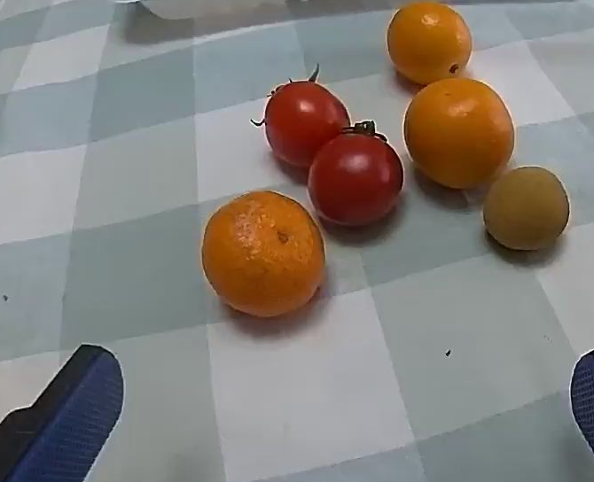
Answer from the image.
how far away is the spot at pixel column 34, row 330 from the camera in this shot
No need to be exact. 187 millimeters
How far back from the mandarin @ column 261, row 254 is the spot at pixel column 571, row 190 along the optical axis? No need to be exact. 25 millimeters
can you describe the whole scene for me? a few round fruits sit on a pale green and white checkered cloth, including three orange ones, two red tomatoes and a smaller tan-brown one. dark blue gripper fingers poke in from the lower left and right. part of a whitish object is visible at the top edge.
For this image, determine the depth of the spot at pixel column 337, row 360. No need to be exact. 166 millimeters
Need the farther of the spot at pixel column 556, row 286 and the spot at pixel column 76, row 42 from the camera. the spot at pixel column 76, row 42
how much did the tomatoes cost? can't tell from a photo
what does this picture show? it shows some small orange and red fruits and a brownish round one on a checkered cloth, with gripper fingers at the bottom edges.
